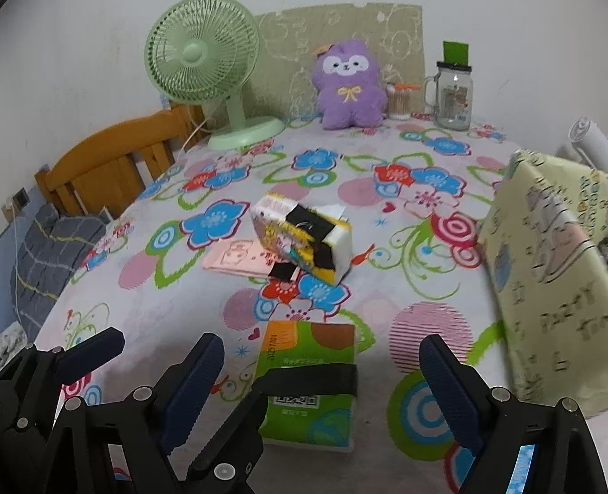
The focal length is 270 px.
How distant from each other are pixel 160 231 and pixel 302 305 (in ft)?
0.74

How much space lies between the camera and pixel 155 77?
38.1 cm

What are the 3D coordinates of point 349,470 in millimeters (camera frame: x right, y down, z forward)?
(22, 114, 104)

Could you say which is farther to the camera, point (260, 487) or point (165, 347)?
point (165, 347)

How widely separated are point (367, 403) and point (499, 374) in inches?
3.41

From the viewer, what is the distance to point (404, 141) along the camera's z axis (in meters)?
0.41

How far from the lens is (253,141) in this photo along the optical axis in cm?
50.3

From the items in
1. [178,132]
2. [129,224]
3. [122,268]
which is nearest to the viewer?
[122,268]

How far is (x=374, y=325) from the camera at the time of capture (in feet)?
0.56

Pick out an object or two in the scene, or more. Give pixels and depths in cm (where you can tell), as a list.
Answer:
- wooden chair (115, 164): 71.4 cm
- green tissue pack (308, 359): 13.7 cm
- green fan (204, 62): 35.4 cm
- yellow-green paper bag (558, 279)
- flat pink packet (235, 263): 22.8 cm
- glass mug (454, 97)

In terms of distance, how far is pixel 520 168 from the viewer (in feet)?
0.40

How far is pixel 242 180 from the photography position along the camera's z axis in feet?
1.23

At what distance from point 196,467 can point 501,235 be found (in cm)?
21.1

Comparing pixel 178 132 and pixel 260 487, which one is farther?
pixel 178 132

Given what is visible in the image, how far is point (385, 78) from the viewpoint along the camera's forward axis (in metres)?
0.53

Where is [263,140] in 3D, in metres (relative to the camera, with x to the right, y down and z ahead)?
(-0.081, -0.212, 0.510)

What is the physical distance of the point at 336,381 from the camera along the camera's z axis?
0.12 m

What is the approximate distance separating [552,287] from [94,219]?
1.11 m
